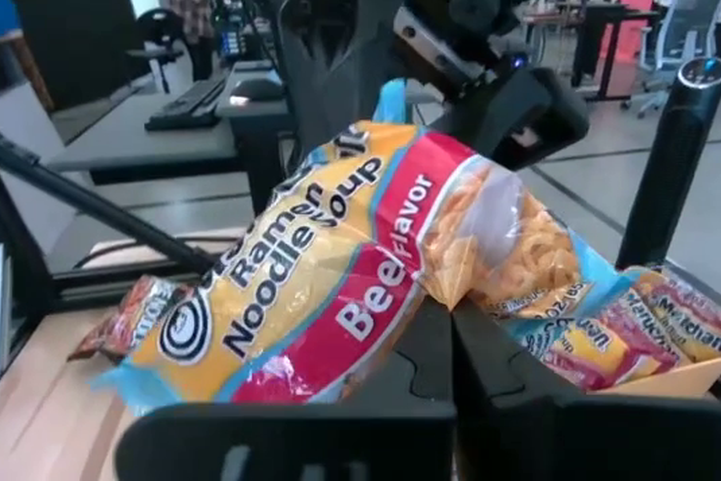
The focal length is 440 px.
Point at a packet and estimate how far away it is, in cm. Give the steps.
Position in the image: (702, 333)
Edges: (667, 333), (705, 297)
Size in pixels = √((705 - 667)² + (333 - 297)²) = 52 px
Physical size ≈ 5.3 cm
Distance = focal length · physical size / size in pixels = 440 · 5.3 / 52 = 44.8 cm
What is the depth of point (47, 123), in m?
2.608
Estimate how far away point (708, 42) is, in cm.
427.8
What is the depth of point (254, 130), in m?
0.891
